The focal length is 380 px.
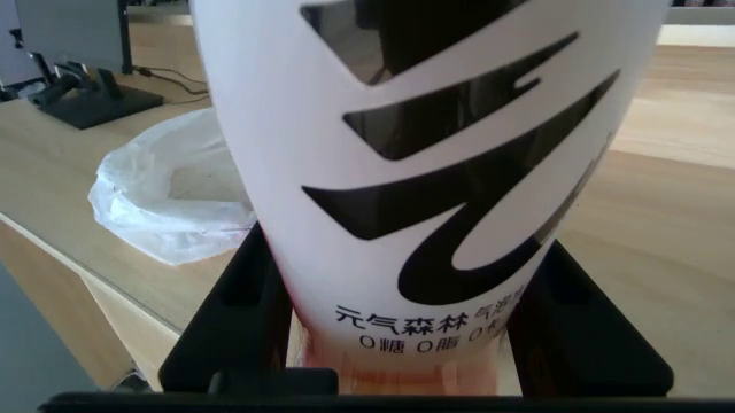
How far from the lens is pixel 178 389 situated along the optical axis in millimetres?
64

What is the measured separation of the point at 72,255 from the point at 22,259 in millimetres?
781

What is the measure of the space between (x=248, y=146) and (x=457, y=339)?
0.056m

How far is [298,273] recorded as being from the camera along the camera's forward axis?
7.5 centimetres

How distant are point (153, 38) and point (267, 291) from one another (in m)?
1.027

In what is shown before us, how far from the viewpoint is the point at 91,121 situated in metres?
0.719

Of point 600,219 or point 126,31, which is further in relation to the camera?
point 126,31

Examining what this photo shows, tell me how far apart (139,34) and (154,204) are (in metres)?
0.767

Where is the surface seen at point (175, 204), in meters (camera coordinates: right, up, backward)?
(-0.189, 0.003, -0.373)

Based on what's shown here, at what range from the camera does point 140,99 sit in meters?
0.805

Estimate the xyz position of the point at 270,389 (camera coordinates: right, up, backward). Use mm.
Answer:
(-16, -30, -63)

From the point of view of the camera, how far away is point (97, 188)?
0.382 m

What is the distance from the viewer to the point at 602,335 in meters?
0.072

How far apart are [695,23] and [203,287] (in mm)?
510

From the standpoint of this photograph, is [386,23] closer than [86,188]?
Yes

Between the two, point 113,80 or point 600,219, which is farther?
point 113,80

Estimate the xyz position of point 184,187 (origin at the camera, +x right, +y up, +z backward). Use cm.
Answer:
(-23.7, 2.6, -49.0)

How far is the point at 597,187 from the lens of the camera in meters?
0.452

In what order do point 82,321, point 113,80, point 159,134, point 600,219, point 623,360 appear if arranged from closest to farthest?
point 623,360
point 600,219
point 159,134
point 113,80
point 82,321

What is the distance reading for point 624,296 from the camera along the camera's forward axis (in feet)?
1.031

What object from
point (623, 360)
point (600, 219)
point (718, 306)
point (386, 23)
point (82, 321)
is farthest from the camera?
point (82, 321)

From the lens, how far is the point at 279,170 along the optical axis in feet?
0.188

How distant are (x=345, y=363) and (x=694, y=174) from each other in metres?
0.553
